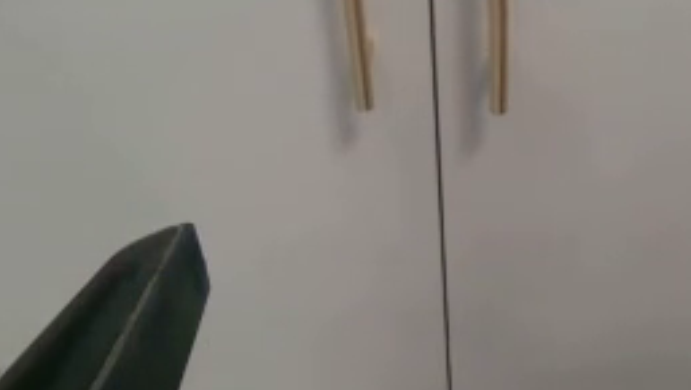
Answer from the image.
[request] Depth reading at the cabinet doors at <420, 122>, in mm?
[reply] ~550 millimetres
[request] What distance is the point at <673, 283> from the camera at, in mm?
[reply] ~605 millimetres
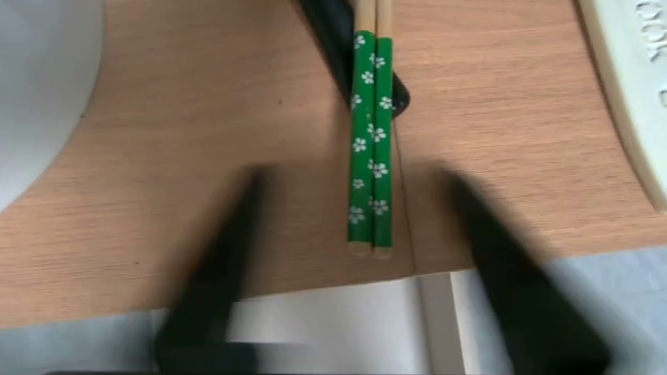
[request] Depth reading at the black utensil at <332, 38>, in mm?
[reply] ~135 millimetres
[request] What distance is the point at <513, 215> from the camera at, in mm?
[reply] ~139 millimetres
